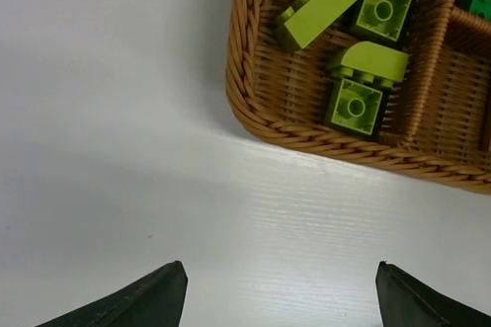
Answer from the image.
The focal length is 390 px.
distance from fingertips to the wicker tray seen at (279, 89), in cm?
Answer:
about 17.4 centimetres
